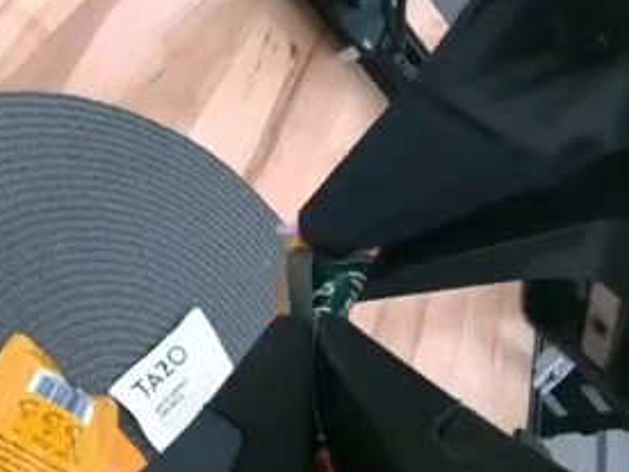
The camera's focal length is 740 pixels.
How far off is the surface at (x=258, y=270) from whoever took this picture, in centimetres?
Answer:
42.7
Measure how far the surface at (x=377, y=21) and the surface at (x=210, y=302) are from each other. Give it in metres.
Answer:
0.298
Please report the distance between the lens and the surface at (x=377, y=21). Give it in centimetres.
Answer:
58.3
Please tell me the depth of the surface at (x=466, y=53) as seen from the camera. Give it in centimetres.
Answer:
14.3
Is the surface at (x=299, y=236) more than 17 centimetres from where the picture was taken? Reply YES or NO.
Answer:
NO
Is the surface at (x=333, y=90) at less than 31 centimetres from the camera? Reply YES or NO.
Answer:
NO
